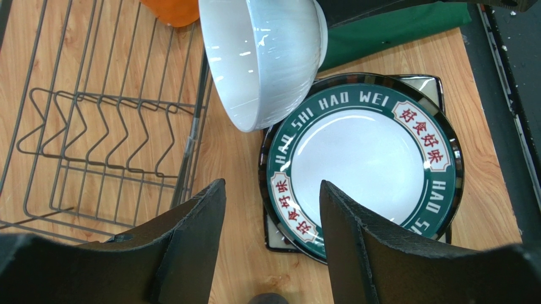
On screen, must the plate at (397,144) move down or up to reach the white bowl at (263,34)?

up

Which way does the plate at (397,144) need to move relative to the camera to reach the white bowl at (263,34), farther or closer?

closer

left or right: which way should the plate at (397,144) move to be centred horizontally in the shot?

left

